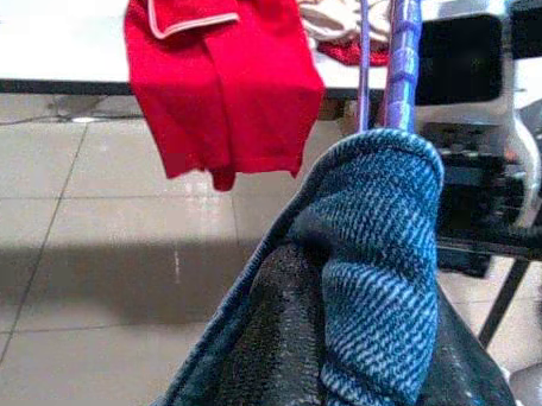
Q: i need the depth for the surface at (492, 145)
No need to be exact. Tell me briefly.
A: I'd estimate 192 millimetres.
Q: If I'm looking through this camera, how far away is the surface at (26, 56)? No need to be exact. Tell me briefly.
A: It's 614 millimetres away.
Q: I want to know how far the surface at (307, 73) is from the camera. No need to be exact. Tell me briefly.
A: Roughly 641 millimetres from the viewpoint.
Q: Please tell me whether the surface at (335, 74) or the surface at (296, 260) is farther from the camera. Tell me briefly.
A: The surface at (335, 74) is farther.
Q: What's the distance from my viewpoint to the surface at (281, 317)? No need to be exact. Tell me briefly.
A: 64 millimetres or so.
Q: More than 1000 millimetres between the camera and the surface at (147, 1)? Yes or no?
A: no
